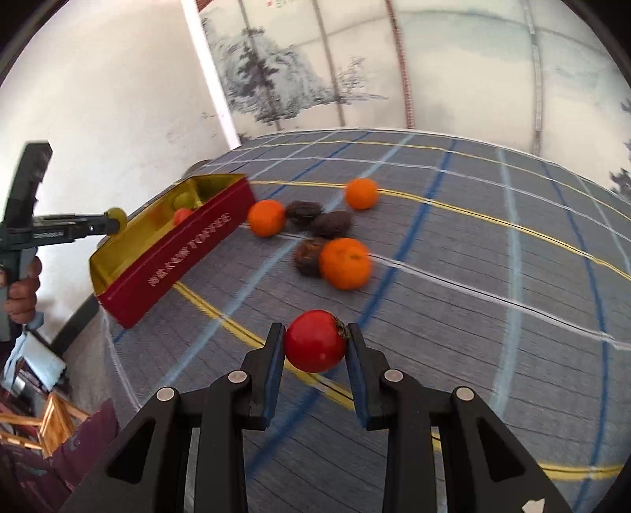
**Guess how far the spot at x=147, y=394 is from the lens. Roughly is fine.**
about 6 in

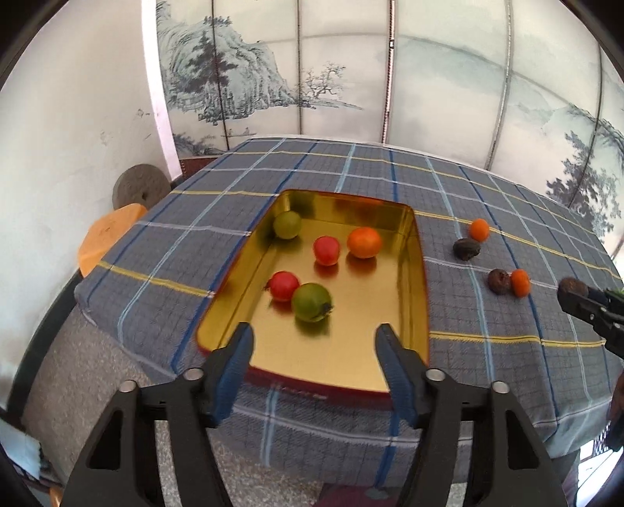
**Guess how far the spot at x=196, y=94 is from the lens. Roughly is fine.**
about 43 in

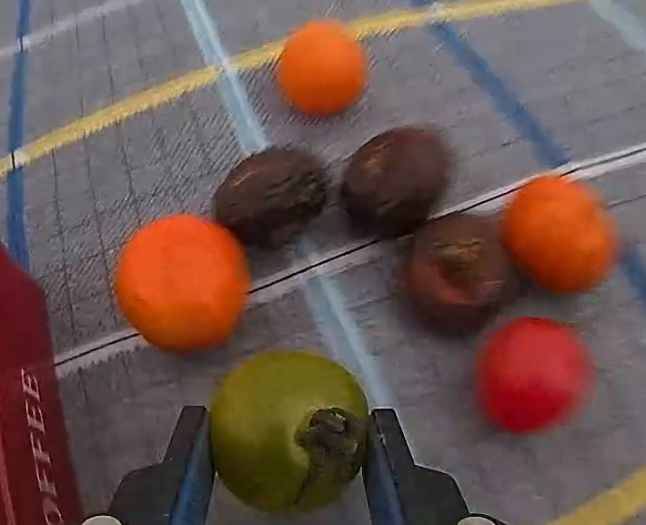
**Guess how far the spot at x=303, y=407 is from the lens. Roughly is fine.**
about 4 in

